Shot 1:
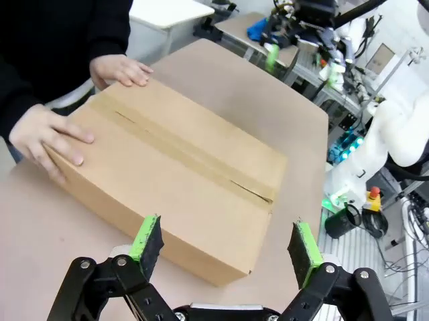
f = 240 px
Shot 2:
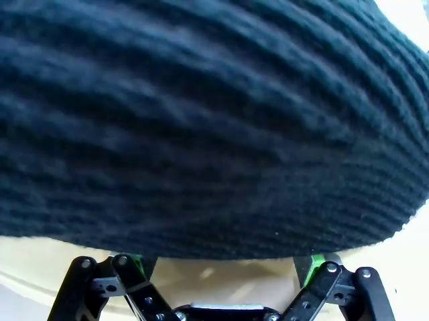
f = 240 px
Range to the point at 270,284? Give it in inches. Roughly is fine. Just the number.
8

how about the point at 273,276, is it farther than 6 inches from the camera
yes

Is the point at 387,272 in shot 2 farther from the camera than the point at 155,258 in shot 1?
yes

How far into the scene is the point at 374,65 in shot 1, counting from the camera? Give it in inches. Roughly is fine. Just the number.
72

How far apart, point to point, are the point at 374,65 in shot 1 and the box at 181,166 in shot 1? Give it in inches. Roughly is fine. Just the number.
92

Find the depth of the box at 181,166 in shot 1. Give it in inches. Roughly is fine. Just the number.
14

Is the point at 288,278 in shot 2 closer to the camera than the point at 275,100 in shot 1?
yes

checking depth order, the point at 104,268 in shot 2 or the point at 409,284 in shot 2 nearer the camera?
point at 104,268 in shot 2

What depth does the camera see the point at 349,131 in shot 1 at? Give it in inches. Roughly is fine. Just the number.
74

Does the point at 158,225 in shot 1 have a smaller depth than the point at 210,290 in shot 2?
yes

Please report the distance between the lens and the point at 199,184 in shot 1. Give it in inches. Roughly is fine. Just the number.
14

